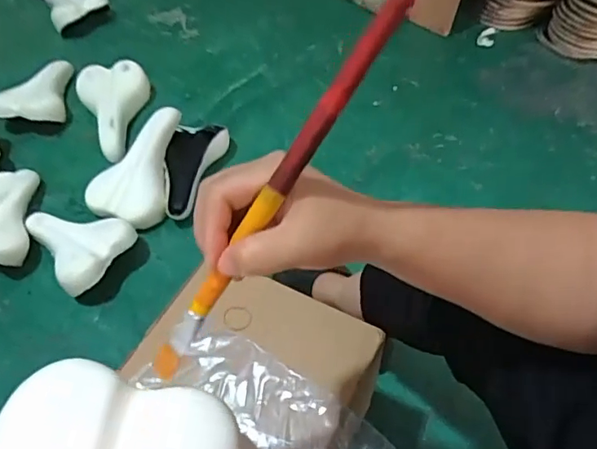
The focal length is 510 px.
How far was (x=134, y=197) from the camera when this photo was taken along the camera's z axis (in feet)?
3.25

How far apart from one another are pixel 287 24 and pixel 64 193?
71.2 cm

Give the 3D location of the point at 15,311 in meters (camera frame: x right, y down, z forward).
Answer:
(-0.507, 0.156, 0.889)

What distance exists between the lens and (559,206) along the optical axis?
3.563ft

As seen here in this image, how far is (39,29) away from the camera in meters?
1.42

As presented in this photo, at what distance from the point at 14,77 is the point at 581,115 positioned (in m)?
1.36

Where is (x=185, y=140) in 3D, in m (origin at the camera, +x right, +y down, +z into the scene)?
(-0.247, -0.181, 1.129)

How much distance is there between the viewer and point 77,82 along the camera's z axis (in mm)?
1207

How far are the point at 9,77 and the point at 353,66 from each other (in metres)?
1.36

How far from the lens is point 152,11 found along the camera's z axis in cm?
144.1

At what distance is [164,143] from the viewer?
41.32 inches

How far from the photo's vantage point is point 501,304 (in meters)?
0.35

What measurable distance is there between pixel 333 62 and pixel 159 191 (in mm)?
588

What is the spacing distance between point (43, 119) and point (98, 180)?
275mm

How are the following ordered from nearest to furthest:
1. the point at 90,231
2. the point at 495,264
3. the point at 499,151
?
the point at 495,264, the point at 90,231, the point at 499,151

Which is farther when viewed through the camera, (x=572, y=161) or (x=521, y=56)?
(x=521, y=56)

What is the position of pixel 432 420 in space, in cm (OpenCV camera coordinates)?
(19.9, 29.2, 74.8)

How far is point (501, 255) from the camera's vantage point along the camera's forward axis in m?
0.33

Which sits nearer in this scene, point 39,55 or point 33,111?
point 33,111

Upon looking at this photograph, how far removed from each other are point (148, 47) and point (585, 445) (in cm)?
135.4

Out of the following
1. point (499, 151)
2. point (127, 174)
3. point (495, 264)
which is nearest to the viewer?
point (495, 264)

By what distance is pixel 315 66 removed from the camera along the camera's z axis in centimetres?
132.6
